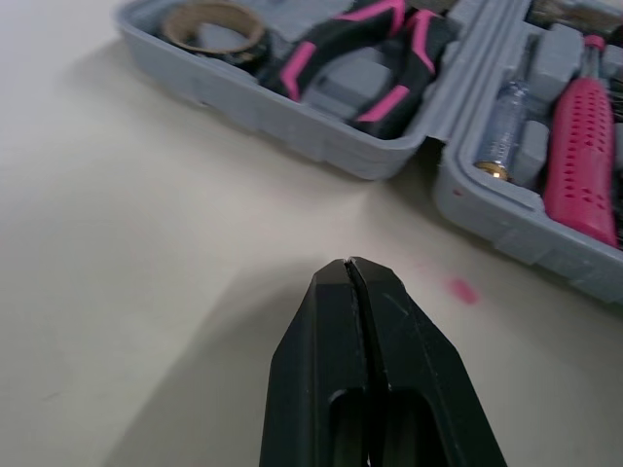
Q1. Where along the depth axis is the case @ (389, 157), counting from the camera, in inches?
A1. I'd say 4.6 in.

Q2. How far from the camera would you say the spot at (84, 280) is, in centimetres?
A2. 10.0 cm.

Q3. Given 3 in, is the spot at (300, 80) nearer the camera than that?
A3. no

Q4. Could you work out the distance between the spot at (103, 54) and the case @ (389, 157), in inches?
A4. It comes to 4.9 in.

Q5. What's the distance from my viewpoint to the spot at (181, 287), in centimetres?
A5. The camera is 10.3 cm from the spot at (181, 287).

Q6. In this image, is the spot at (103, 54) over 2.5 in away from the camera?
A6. yes

